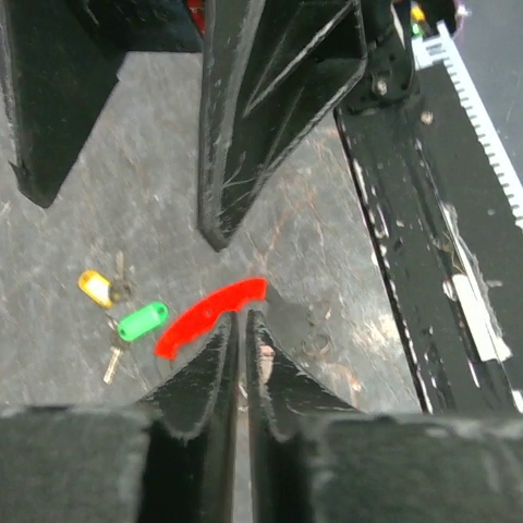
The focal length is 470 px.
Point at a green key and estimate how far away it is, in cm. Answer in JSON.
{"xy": [145, 318], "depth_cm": 42.7}
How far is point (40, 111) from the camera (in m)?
0.166
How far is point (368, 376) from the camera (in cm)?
36.9
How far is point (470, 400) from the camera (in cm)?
34.5
